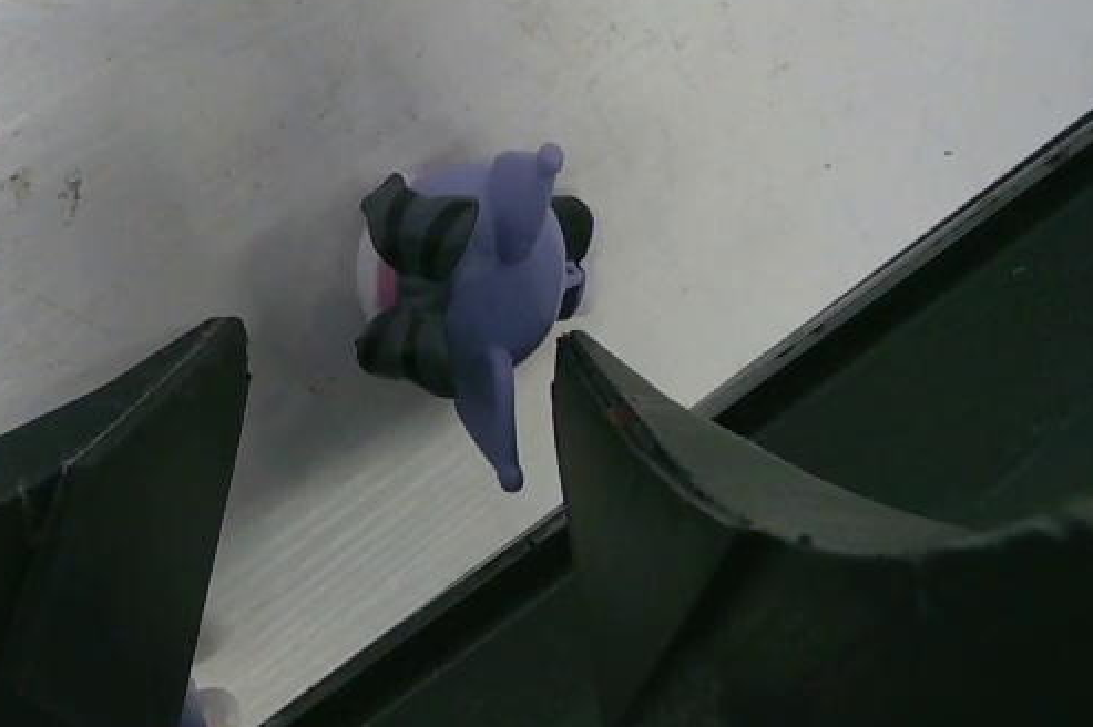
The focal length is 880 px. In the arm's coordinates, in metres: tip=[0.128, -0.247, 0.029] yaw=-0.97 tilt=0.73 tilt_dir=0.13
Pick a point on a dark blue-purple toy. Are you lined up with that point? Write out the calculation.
Dark blue-purple toy: pixel (475, 284)
Spot straight below the gripper: (396, 345)
Error right in the image ≈ 0.005 m
Error up in the image ≈ 0.016 m
Image right, in the arm's axes = (cos(yaw), sin(yaw)) = (cos(-0.97), sin(-0.97)) = (0.565, -0.825)
Image up, in the arm's axes = (-sin(yaw), cos(yaw)) = (0.825, 0.565)
Move = error right × image right + error up × image up = 0.005 × (0.565, -0.825) + 0.016 × (0.825, 0.565) = (0.016, 0.005) m
New position = tip + move = (0.128, -0.247) + (0.016, 0.005) = (0.144, -0.242) m
Length of the move = √(0.016² + 0.005²) = 0.017 m
Lined up (within 0.02 m)? 0.017 < 0.02, so yes
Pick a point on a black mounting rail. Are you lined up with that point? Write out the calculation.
Black mounting rail: pixel (963, 369)
Spot straight below the gripper: (396, 345)
Error right in the image ≈ 0.163 m
Error up in the image ≈ -0.033 m
Image right, in the arm's axes = (cos(yaw), sin(yaw)) = (cos(-0.97), sin(-0.97)) = (0.565, -0.825)
Image up, in the arm's axes = (-sin(yaw), cos(yaw)) = (0.825, 0.565)
Move = error right × image right + error up × image up = 0.163 × (0.565, -0.825) + (-0.033) × (0.825, 0.565) = (0.065, -0.153) m
New position = tip + move = (0.128, -0.247) + (0.065, -0.153) = (0.193, -0.400) m
Length of the move = √(0.065² + (-0.153)²) = 0.166 m
Lined up (within 0.02 m)? 0.166 ≥ 0.02, so no
